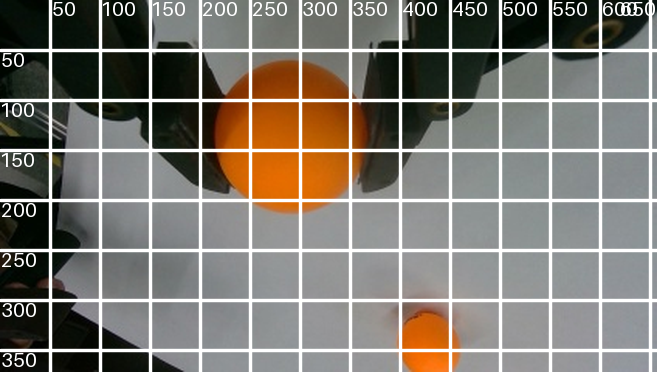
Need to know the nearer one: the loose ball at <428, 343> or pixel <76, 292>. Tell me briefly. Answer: Going with the loose ball at <428, 343>.
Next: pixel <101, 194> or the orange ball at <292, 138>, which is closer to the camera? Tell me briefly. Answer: That's the orange ball at <292, 138>.
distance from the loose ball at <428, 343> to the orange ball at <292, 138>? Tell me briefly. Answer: Approximately 19.1cm.
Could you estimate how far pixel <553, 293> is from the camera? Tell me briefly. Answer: Approximately 19.9cm.
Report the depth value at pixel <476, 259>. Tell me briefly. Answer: Depth: 19.9cm.
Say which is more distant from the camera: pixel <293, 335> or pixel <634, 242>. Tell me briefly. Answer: It would be pixel <293, 335>.
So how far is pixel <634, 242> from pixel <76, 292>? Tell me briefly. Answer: ~47.6cm
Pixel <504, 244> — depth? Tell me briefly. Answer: Maybe 18.8cm.
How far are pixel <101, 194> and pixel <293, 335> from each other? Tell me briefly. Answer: roughly 19.6cm
